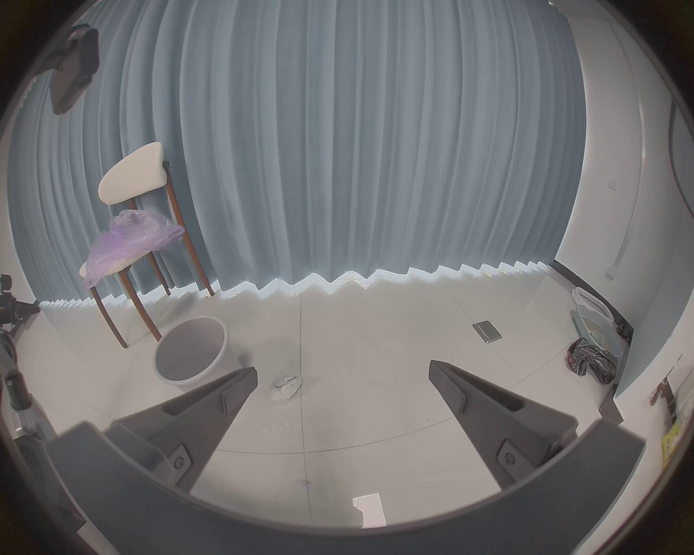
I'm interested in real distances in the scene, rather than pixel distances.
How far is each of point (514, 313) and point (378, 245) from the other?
2.606 feet

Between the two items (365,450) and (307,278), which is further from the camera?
(307,278)

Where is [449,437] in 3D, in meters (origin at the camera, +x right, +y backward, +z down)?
(0.292, -0.384, 0.449)

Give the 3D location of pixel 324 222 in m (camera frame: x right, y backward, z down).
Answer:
(-0.096, -0.804, -0.242)

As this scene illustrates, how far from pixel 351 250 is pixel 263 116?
709 millimetres

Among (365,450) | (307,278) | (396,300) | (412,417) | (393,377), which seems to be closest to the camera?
(365,450)

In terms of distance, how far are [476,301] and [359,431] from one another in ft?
2.67

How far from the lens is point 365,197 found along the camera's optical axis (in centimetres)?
78.8

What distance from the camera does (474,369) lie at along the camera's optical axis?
55.0 centimetres

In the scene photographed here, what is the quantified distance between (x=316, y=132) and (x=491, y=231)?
106.6 cm

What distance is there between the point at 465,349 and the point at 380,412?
406 mm

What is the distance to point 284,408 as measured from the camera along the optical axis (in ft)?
1.57

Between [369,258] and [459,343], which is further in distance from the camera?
[369,258]

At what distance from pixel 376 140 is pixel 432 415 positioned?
38.47 inches

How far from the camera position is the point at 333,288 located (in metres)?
0.95

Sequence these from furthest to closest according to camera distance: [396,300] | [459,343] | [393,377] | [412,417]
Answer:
[396,300], [459,343], [393,377], [412,417]

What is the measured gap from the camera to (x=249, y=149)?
60.8cm

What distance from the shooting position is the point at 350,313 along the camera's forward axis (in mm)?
809

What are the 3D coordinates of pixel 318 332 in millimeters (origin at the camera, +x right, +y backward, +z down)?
(-107, -722, 216)

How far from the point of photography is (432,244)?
0.95 meters

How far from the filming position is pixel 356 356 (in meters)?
0.63

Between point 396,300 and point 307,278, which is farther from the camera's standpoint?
point 307,278

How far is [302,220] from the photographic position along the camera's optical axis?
2.676 feet
